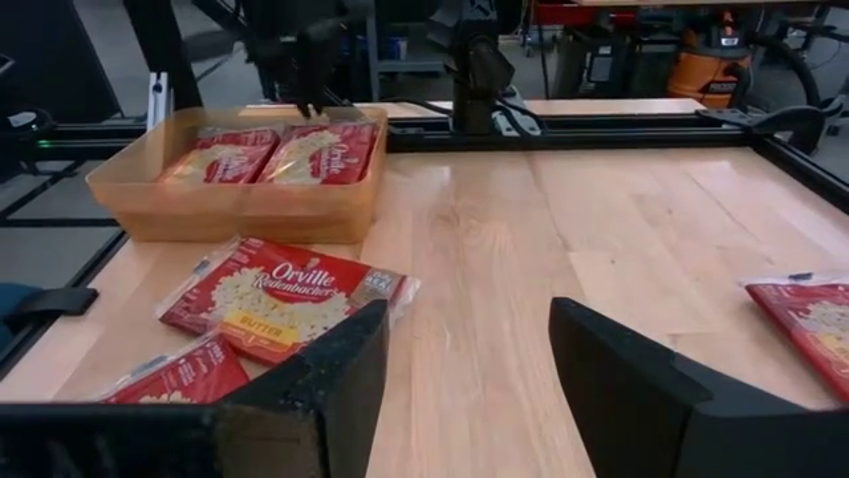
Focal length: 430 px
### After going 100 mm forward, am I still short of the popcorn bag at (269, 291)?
yep

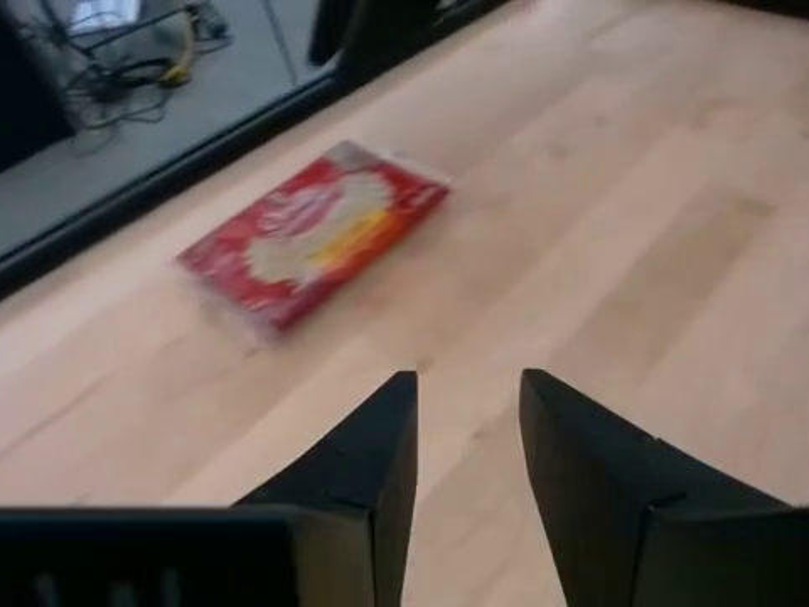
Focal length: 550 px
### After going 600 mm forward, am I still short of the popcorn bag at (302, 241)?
nope

